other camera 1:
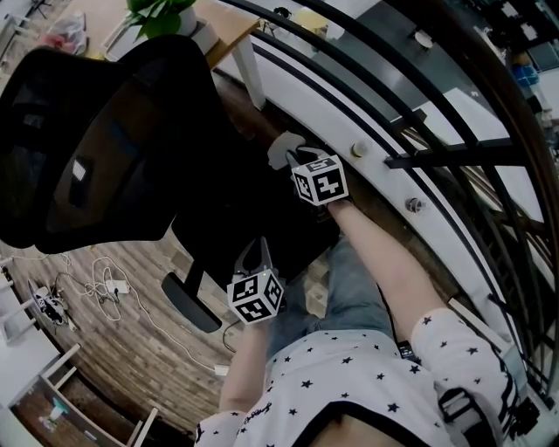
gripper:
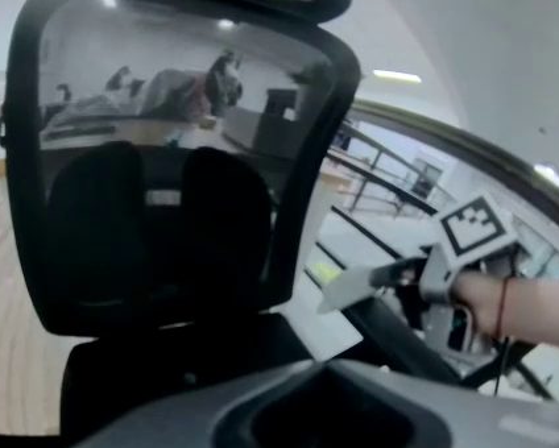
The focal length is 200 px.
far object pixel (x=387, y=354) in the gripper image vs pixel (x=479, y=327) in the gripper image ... pixel (x=387, y=354) in the gripper image
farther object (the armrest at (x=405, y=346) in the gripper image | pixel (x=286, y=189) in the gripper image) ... pixel (x=286, y=189) in the gripper image
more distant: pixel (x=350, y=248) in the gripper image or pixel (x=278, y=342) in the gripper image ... pixel (x=350, y=248) in the gripper image
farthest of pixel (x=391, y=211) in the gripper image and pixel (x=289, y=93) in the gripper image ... pixel (x=391, y=211) in the gripper image
